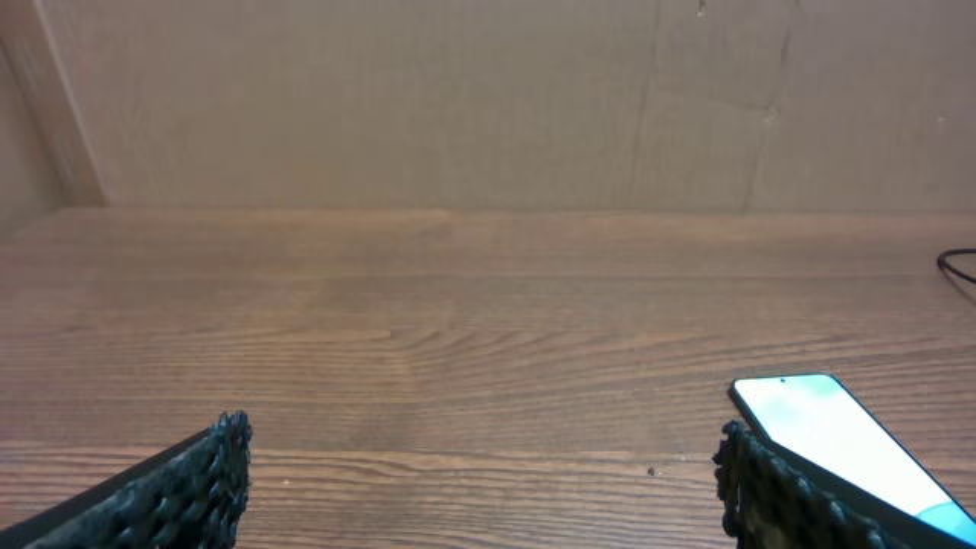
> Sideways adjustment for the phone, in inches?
Right: 8.0 in
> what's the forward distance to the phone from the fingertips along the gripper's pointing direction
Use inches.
6.8 in
